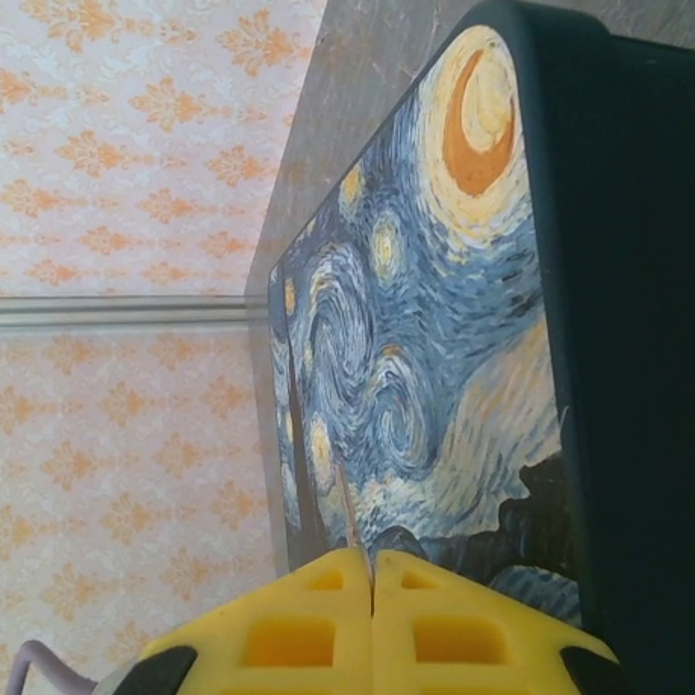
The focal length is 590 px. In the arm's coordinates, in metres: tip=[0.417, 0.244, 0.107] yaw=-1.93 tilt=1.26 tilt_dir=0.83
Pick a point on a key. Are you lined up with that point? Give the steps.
Key: at (352, 523)
Spot straight below the gripper: (478, 564)
Error right in the picture ≈ -0.061 m
Error up in the picture ≈ -0.013 m (measured in the arm's xy plane; from this camera angle, the point appears above the landing spot)
Picture right, in the arm's axes = (cos(yaw), sin(yaw)) = (cos(-1.93), sin(-1.93)) = (-0.352, -0.936)
Picture up, in the arm's axes = (-sin(yaw), cos(yaw)) = (0.936, -0.352)
Move = error right × picture right + error up × picture up = -0.061 × (-0.352, -0.936) + (-0.013) × (0.936, -0.352) = (0.009, 0.062) m
New position = tip + move = (0.417, 0.244) + (0.009, 0.062) = (0.426, 0.306) m
Length of the move = √(0.009² + 0.062²) = 0.063 m
Lined up (within 0.02 m)? 0.063 ≥ 0.02, so no
